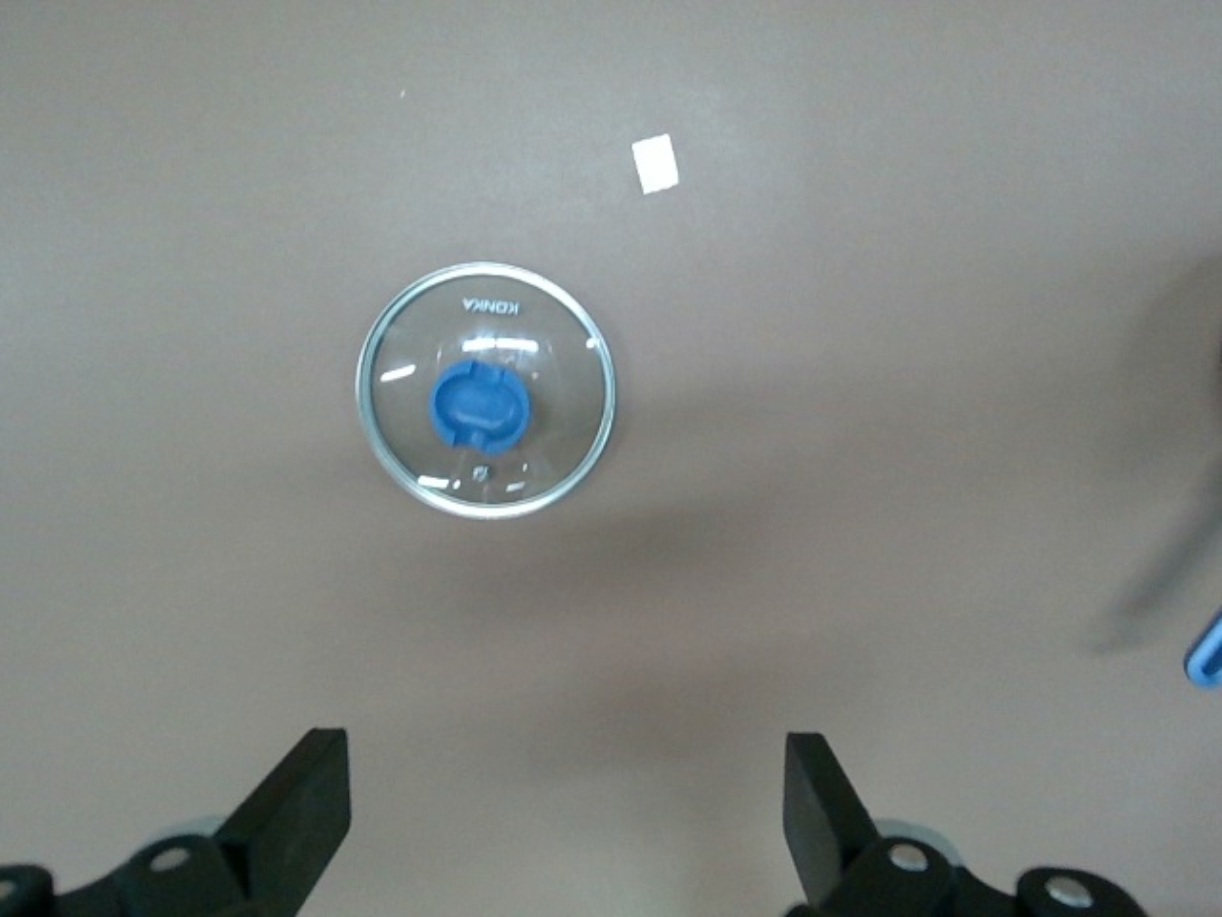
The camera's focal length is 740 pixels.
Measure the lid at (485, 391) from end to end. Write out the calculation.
Physical span ≈ 17.5 cm
Opposite edges: (485, 262), (485, 518)
Span in pixels = 518 - 262 = 256 px
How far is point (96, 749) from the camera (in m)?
0.559
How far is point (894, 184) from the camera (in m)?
0.484
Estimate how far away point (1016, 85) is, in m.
0.472
